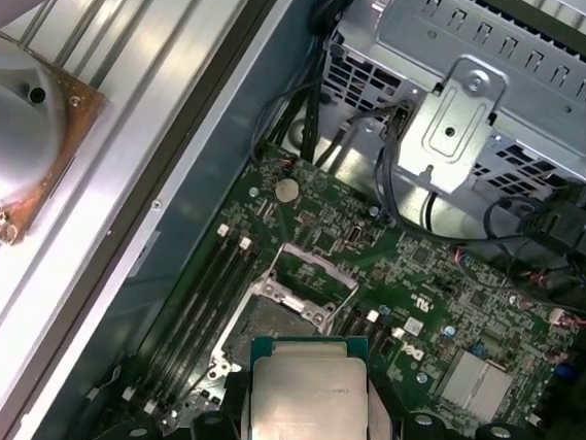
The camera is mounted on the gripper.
> Which of the spot at (376, 323) and the spot at (280, 430) is the camera farther from?
The spot at (376, 323)
> How far from the spot at (376, 323) is the spot at (337, 255)?
62 millimeters
> is the spot at (219, 327) behind the spot at (236, 72) depth-wise
Answer yes or no.
Yes
> From where this photo was taken, how far away is the spot at (337, 255)?
338 millimeters
> What is the distance between the camera and the spot at (105, 198)?
363 millimeters
> depth of the spot at (349, 249)
339 millimeters
> Find the distance between the spot at (219, 327) and the spot at (349, 249).
124 millimeters
